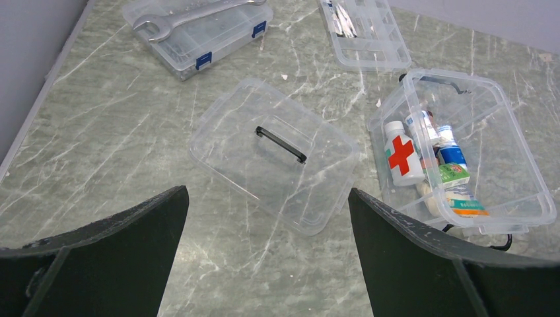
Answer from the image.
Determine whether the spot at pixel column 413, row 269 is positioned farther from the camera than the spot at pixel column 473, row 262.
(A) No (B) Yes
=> (B)
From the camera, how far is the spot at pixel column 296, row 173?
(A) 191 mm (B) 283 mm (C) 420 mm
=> (C)
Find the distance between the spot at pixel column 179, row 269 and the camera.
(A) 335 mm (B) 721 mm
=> (A)
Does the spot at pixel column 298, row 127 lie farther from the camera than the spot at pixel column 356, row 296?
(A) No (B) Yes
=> (B)
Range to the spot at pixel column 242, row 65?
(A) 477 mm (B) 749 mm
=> (A)
